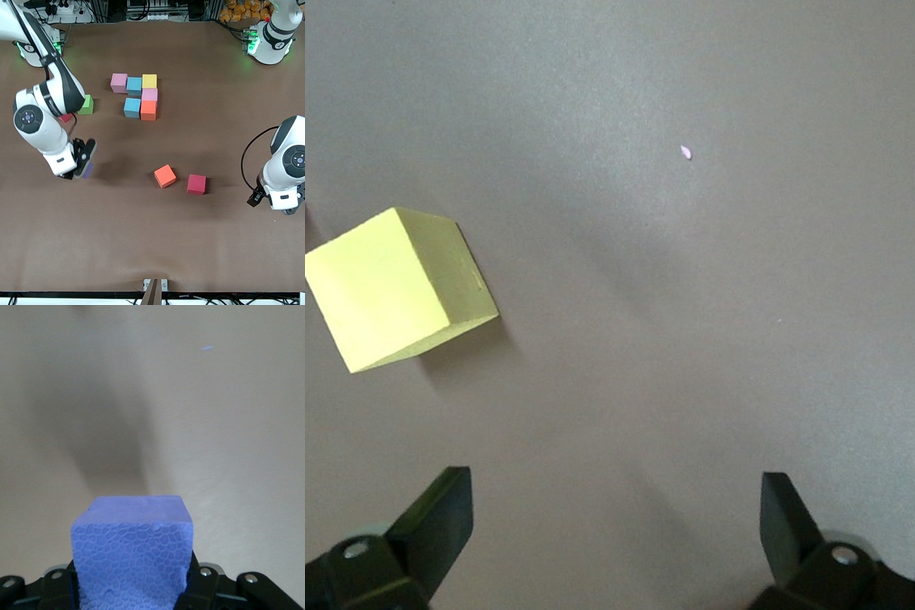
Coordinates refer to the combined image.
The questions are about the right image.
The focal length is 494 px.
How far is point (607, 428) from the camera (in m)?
0.29
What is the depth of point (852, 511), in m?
0.28
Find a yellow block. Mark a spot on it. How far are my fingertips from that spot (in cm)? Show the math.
Where the fingertips would meet: pixel (617, 496), depth ~ 16.4 cm
Yellow block: pixel (396, 286), depth ~ 23.7 cm
Ahead = object depth - fingertip depth = 23.7 - 16.4 = 7.3 cm
Right of the fingertips ~ -11.2 cm
Down from the fingertips ~ -7.4 cm
Total distance = sqrt(ahead**2 + right**2 + down**2) = sqrt(7.3**2 + (-11.2)**2 + (-7.4)**2) = 15.3 cm
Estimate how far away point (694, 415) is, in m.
0.29
